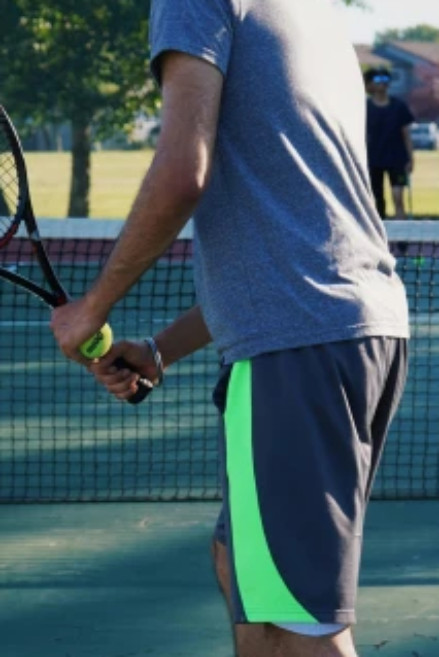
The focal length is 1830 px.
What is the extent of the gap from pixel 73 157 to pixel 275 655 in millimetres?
14450

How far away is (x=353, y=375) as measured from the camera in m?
2.71

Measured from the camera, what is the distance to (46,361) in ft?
32.8

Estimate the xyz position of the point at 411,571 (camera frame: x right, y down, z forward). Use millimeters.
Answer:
(550, 698, 5250)

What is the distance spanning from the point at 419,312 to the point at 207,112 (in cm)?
936

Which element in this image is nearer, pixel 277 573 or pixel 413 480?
pixel 277 573

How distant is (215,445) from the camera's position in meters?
7.40

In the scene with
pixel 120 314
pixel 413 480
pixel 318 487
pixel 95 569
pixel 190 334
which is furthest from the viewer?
pixel 120 314

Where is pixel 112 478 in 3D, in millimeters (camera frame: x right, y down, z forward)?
(-395, 554, 6762)

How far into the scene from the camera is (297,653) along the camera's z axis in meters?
2.72

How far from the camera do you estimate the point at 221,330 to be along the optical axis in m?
2.75

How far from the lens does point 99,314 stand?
9.23 ft

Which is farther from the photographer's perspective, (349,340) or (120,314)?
(120,314)

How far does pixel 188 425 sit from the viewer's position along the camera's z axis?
7958mm

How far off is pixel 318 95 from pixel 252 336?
37cm

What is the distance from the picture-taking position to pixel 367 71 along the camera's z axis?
16.8 m

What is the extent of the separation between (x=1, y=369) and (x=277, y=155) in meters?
7.13

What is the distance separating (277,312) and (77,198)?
1476cm

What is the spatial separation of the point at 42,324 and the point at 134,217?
9351 mm

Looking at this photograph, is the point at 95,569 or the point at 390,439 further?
the point at 390,439

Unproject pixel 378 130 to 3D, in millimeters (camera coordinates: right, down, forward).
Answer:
(1363, -1699, 15747)

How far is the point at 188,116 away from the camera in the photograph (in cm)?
264

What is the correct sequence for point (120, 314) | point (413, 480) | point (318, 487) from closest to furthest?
point (318, 487)
point (413, 480)
point (120, 314)
